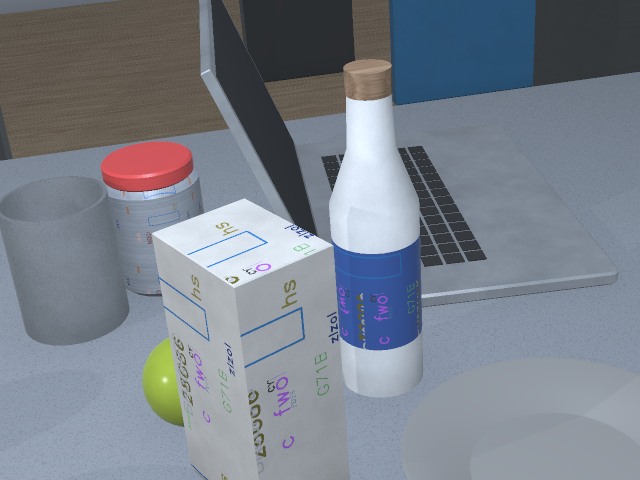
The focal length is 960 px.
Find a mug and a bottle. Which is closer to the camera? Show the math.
Mug: at (64, 259), depth ~ 72.8 cm
Bottle: at (376, 243), depth ~ 61.6 cm
Depths: 61.6 < 72.8
Closer: bottle
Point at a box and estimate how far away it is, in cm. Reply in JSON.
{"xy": [255, 345], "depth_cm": 50.2}
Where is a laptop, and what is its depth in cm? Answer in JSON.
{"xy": [452, 172], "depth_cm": 97.8}
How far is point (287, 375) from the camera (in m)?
0.524
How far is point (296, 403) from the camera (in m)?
0.536
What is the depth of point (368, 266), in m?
0.625
